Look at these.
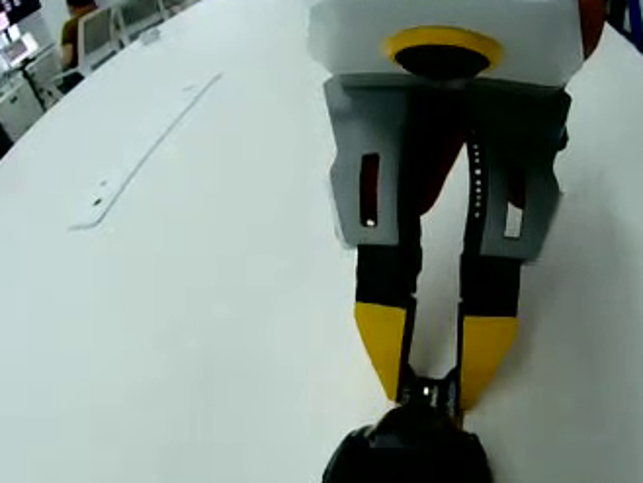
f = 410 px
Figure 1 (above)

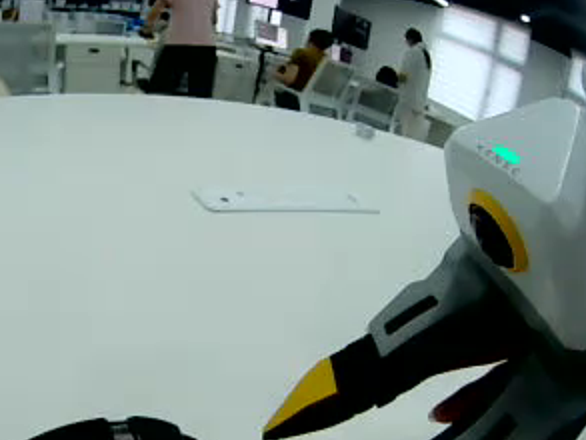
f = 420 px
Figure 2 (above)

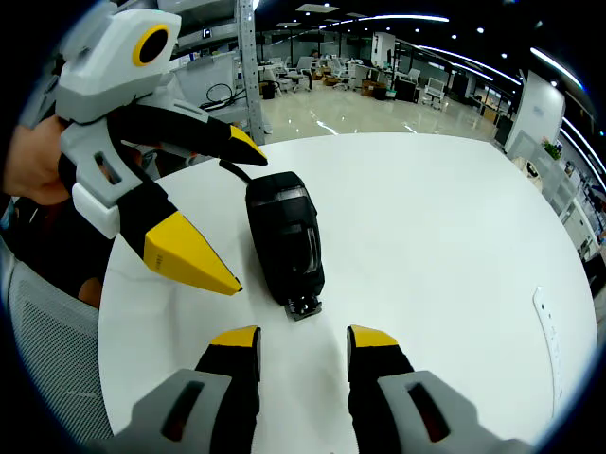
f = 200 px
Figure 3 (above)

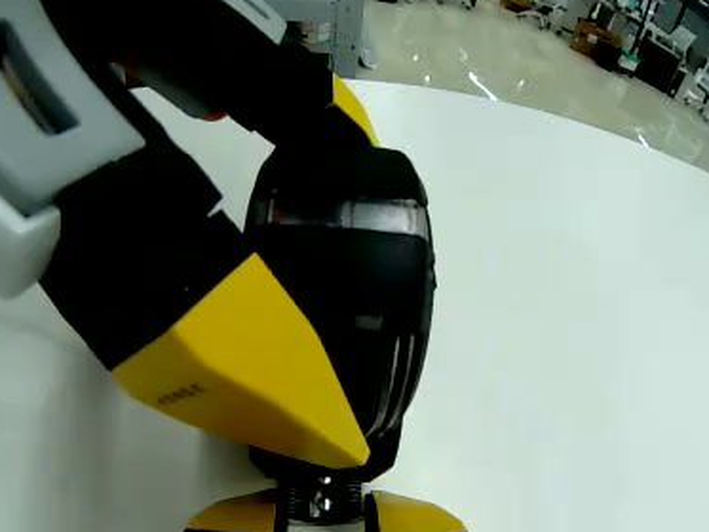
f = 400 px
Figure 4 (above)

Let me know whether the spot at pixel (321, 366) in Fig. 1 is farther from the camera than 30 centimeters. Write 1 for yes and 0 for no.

0

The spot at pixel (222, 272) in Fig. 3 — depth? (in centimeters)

8.5 centimeters

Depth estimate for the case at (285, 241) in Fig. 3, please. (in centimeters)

12.8 centimeters

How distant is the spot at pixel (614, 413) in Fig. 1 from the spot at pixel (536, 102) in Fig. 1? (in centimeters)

14.2 centimeters

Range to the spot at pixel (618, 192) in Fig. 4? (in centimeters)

26.5 centimeters

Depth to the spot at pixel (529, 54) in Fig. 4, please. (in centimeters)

283.6 centimeters

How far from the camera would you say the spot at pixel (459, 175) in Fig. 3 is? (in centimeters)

30.6 centimeters

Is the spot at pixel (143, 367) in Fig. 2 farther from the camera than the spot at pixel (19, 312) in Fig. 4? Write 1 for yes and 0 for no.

1

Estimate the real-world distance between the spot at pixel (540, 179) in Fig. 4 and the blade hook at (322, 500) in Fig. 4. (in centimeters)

24.0 centimeters

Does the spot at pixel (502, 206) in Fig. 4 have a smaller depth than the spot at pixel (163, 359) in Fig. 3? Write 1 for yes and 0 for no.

0

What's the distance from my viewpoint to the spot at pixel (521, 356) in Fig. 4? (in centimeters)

16.3 centimeters

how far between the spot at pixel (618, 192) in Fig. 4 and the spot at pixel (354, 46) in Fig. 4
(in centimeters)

61.8 centimeters

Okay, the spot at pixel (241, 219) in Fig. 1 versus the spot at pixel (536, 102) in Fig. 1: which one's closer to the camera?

The spot at pixel (536, 102) in Fig. 1

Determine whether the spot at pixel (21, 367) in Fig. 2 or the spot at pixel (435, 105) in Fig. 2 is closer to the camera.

The spot at pixel (21, 367) in Fig. 2

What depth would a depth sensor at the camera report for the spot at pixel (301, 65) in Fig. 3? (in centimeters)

319.7 centimeters

